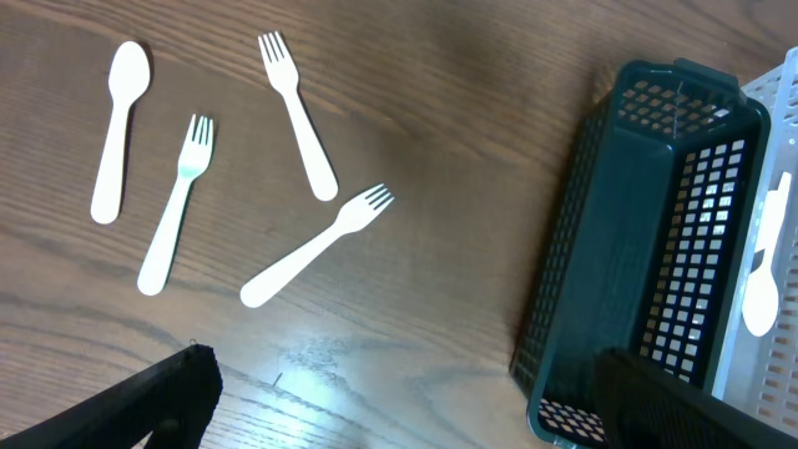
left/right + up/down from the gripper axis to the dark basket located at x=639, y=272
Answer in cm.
right 22.6 centimetres; down 13.7 centimetres
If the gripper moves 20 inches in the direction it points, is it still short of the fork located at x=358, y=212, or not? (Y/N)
N
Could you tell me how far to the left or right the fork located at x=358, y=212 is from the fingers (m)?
left 0.039 metres
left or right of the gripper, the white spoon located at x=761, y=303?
right
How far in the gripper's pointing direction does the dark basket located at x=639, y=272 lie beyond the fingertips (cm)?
approx. 25.5 centimetres
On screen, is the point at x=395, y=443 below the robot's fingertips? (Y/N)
Y
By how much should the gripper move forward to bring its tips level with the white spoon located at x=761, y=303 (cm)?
approx. 24.0 centimetres
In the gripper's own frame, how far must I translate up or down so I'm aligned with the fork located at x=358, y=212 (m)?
down 0.078 metres
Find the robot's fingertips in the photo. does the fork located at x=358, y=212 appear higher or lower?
higher
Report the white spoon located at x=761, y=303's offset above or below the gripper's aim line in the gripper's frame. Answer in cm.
down 16.3 centimetres
